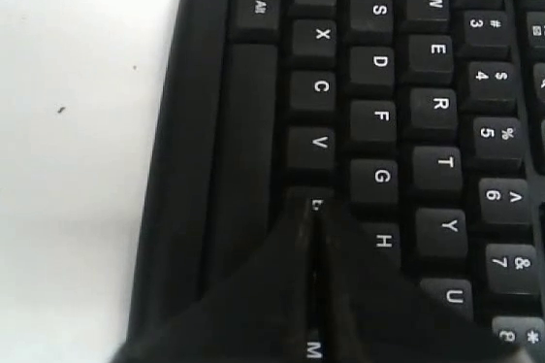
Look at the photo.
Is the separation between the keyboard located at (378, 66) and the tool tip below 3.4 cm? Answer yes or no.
No

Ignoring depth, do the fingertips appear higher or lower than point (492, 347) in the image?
Higher

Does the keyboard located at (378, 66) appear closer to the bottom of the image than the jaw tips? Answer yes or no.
No

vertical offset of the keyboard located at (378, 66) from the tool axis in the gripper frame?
Up: 3.7 cm

